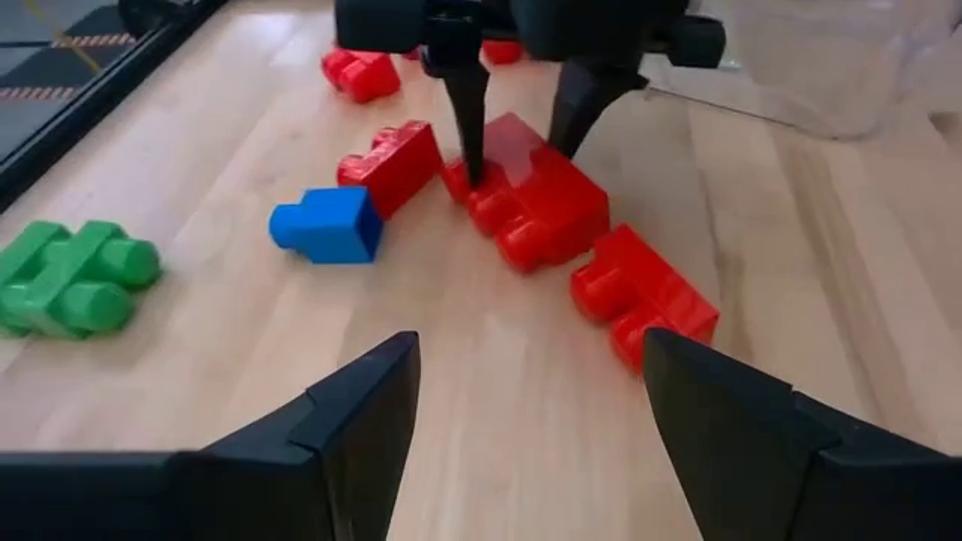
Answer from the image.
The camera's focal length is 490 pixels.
Which side of the small blue block at pixel column 328, row 227 would you tap to send it toward the middle of the picture, right or left? -> Left
If this photo were rotated 180 degrees, would the long green block at pixel column 71, row 275 end up left of centre? -> No
From the camera's view, the space between the long green block at pixel column 71, row 275 and the small blue block at pixel column 328, row 227 lies on which side of the small blue block at pixel column 328, row 227, left or right? -> Left
